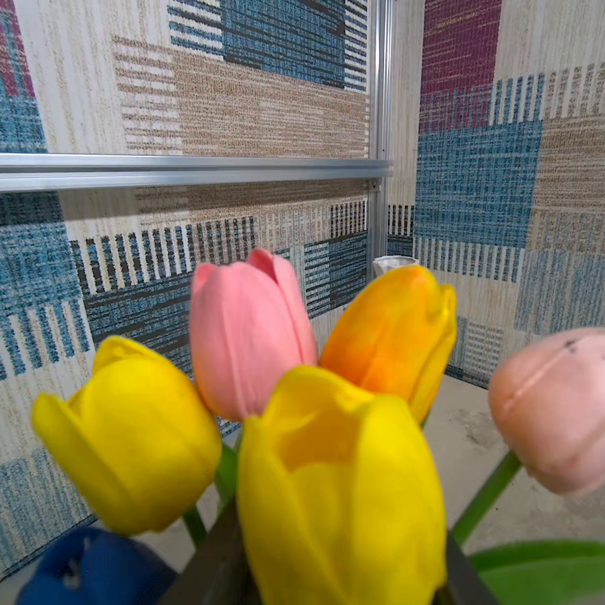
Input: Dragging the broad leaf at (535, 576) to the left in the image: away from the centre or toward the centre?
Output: toward the centre
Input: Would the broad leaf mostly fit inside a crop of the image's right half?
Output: yes
